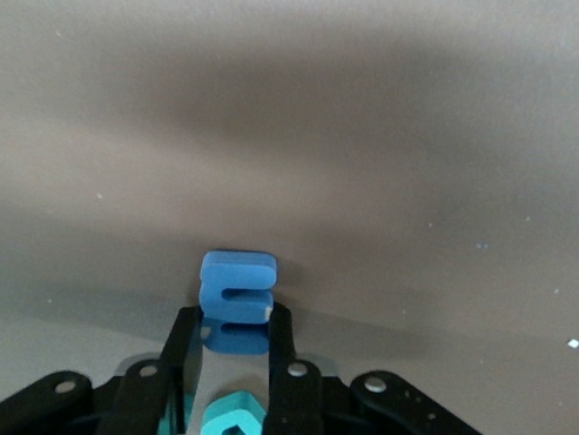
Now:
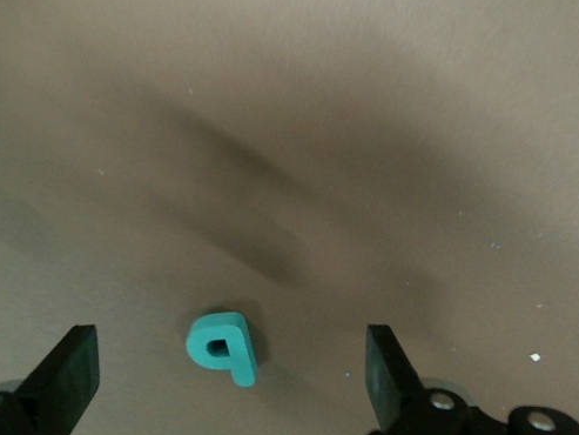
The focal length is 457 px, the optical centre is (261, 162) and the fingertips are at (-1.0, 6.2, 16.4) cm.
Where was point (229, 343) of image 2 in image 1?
[243, 427]
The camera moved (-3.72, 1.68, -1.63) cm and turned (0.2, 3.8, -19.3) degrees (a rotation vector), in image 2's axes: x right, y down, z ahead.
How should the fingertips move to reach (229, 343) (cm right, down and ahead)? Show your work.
Same point in image 1: (243, 427)
Lens distortion: small
With the camera's turn undone = (243, 427) rotated by (-0.2, -3.8, 19.3) degrees = (125, 406)
Shift in x = 125 - 229 = -104 px
Pixels from centre = 125 - 261 = -136 px
Depth = (focal length × move right - pixels from centre × move ahead) / shift = (457 × (-3.72) - (-136) × (-1.63)) / (-104) = (-1700.04 - 221.68) / (-104) = -1921.72 / (-104) = 18.5 cm
Right of the camera = (x - centre x) × depth / focal length = (229 - 261) × 18.5 / 457 = -1.3 cm
Down from the camera = (y - centre y) × depth / focal length = (343 - 162) × 18.5 / 457 = 7.3 cm
Offset = (right, down, depth) - fingertips = (-1.3, 7.3, 18.5) - (-1.0, 6.2, 16.4) = (-0.3, 1.1, 2.1) cm
Between the fingers? no
